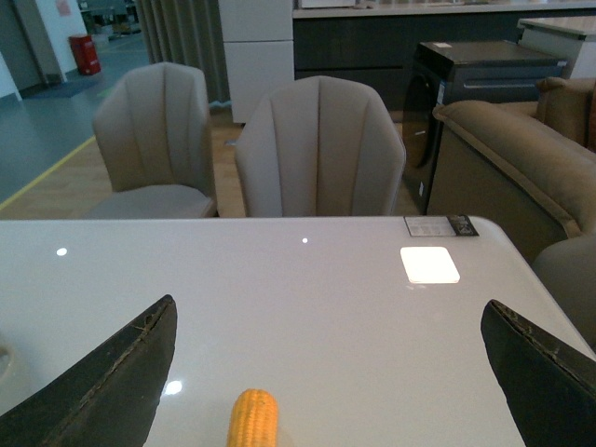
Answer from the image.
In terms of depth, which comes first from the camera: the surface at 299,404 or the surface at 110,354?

The surface at 110,354.

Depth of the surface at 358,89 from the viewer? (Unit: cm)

100.2cm.

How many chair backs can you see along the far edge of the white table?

Two chair backs

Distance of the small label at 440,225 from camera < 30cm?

No.

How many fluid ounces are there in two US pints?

There are 32 US fluid ounces in two US pints.

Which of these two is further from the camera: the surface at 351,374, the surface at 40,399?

The surface at 351,374.

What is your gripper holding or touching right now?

The gripper isn't holding or touching anything.

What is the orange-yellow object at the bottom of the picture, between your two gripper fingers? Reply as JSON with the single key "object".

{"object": "corn cob"}

